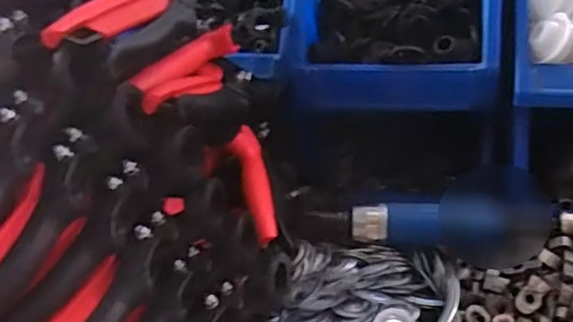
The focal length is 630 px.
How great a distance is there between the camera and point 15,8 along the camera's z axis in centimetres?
45.6

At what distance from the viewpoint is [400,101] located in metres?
0.60

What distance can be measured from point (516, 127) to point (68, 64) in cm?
38.9

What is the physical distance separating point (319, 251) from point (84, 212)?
188mm

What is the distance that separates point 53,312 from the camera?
418 millimetres

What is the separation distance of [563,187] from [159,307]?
0.39 meters

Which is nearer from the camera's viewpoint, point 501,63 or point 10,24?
point 10,24

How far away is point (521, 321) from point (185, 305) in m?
0.25

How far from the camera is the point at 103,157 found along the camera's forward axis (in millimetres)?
441

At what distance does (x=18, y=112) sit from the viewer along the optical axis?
0.44 meters

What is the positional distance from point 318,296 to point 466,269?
12.6 centimetres

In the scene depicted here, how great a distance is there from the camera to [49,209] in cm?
41.8

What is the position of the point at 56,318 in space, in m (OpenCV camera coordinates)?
(-0.141, 0.098, 0.418)

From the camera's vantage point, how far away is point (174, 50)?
52.1 cm

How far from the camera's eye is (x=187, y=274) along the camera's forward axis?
1.495ft

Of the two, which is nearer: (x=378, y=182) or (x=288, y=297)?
(x=288, y=297)

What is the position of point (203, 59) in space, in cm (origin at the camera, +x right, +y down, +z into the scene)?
(-6.8, -8.5, 55.0)

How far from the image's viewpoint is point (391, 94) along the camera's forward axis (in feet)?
1.97

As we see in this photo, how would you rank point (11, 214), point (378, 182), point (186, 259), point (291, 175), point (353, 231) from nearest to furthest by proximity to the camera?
point (11, 214) < point (186, 259) < point (353, 231) < point (291, 175) < point (378, 182)

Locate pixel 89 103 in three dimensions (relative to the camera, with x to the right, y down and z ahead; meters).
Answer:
(-0.130, -0.038, 0.447)

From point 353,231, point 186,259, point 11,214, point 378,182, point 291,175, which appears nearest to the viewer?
point 11,214

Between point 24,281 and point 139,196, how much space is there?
0.09 m

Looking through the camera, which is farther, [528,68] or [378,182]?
[378,182]
